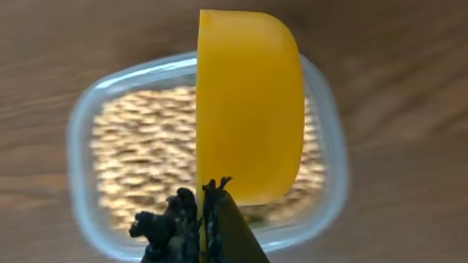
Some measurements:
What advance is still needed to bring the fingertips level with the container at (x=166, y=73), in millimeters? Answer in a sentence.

The gripper's remaining advance to be level with the container at (x=166, y=73) is 161 mm.

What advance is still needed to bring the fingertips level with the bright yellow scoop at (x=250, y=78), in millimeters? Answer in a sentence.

The gripper's remaining advance to be level with the bright yellow scoop at (x=250, y=78) is 36 mm.

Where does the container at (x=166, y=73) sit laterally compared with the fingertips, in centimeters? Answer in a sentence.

Lining my fingers up with the container at (x=166, y=73) takes a sideways move of 1.5 cm to the left.

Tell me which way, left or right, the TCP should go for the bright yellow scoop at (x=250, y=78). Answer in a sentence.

Relative to the gripper, the bright yellow scoop at (x=250, y=78) is on the right.

